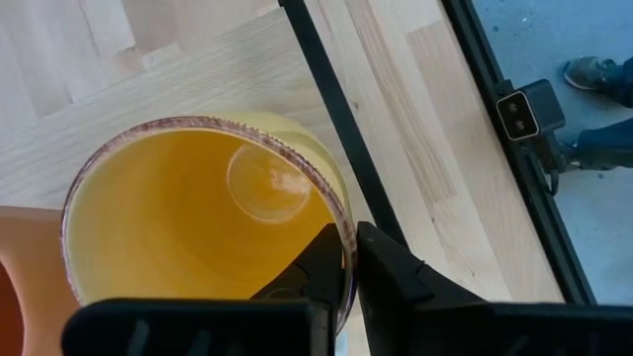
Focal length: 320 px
How far to go forward till I'm level with the amber-yellow cup seen at (x=198, y=227)? -> Roughly 3.2cm.
